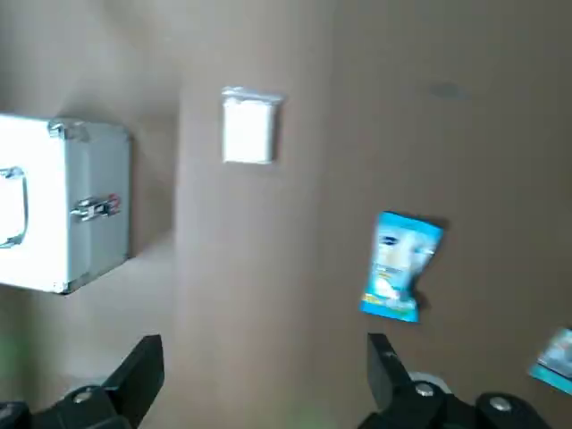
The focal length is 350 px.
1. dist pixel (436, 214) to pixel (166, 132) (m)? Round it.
0.46 meters
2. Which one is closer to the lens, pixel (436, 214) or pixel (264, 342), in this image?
Pixel (436, 214)
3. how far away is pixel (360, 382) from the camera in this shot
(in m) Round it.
0.63 meters
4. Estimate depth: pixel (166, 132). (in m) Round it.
0.58 meters
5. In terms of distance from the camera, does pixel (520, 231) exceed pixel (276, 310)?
No
